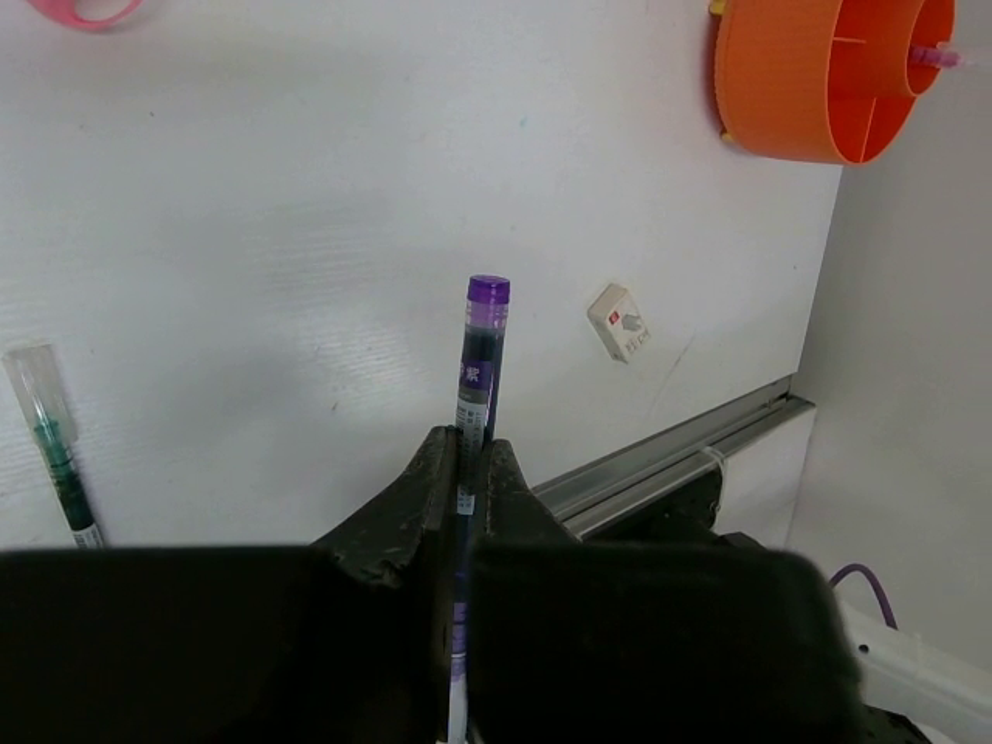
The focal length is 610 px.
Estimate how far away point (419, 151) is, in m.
0.316
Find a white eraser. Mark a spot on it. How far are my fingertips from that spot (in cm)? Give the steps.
Where the fingertips would meet: pixel (471, 446), depth ~ 14.9 cm
White eraser: pixel (614, 316), depth ~ 43.4 cm
Forward = object depth - fingertip depth = 43.4 - 14.9 = 28.5 cm
Right of the fingertips ~ 9.0 cm
Down from the fingertips ~ -6.0 cm
Straight-line distance = sqrt(forward**2 + right**2 + down**2) = sqrt(28.5**2 + 9.0**2 + (-6.0)**2) = 30.5 cm
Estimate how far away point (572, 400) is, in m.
0.456
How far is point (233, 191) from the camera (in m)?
0.267
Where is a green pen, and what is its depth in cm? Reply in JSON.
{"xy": [33, 371], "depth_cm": 24.3}
